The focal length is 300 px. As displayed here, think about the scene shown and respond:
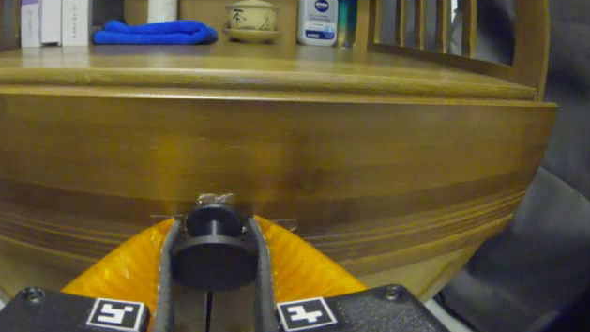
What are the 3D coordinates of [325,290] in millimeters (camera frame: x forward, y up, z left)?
(96, -50, -13)

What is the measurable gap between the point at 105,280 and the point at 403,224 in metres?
0.178

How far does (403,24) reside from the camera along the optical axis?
37.8 cm

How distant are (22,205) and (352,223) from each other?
20.4 centimetres

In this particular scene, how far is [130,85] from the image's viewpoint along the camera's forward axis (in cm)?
12.4

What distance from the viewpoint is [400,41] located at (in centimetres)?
39.5

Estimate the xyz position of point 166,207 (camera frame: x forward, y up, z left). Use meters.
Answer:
(0.147, -0.027, 0.065)

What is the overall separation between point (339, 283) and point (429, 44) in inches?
14.23

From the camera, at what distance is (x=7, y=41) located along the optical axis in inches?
7.85

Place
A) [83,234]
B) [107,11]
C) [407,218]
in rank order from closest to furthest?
[83,234], [407,218], [107,11]

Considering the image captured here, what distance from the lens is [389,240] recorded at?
0.201 meters

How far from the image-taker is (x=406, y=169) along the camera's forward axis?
0.175 m

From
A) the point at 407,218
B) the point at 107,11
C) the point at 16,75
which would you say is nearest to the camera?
the point at 16,75

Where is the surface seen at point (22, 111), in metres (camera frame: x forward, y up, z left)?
(0.105, 0.024, 0.137)

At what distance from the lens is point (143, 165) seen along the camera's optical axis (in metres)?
0.134

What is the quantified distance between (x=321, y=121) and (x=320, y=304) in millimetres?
97

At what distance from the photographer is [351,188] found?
17.0cm

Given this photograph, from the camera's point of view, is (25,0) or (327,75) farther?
(25,0)

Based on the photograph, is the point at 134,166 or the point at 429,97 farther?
the point at 429,97

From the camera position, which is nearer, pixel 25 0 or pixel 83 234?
pixel 83 234

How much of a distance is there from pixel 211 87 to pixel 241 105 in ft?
0.060

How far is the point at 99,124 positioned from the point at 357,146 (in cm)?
13.0

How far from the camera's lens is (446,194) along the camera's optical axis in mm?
197
